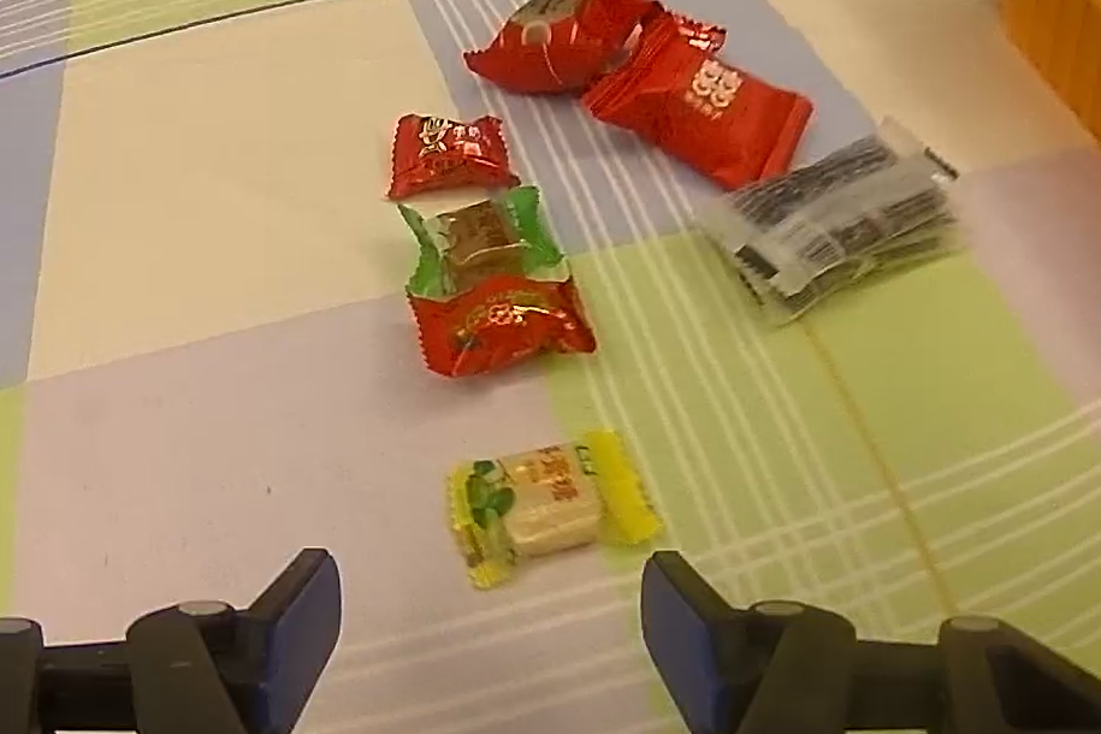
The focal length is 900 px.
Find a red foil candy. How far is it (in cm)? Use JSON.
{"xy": [432, 155], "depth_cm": 27.1}
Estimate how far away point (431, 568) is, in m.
0.205
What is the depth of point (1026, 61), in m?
0.332
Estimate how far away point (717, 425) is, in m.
0.227
